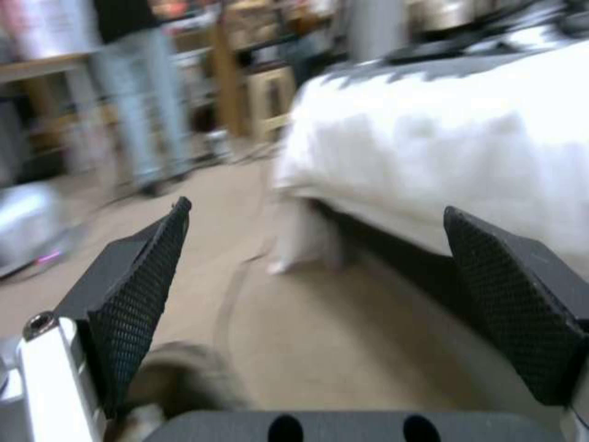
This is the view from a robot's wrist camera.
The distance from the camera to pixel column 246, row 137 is 244.2 centimeters.
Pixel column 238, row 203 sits 172.0 centimeters from the camera.
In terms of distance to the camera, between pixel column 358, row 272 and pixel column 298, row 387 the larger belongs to pixel column 358, row 272.
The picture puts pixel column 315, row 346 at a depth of 87.4 centimeters.
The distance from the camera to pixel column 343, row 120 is 63.6 centimeters.
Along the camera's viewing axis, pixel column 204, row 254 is 137.1 centimeters out.
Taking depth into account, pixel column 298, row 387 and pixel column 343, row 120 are 52.4 centimeters apart.
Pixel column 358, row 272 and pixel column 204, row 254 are 71.6 centimeters apart.
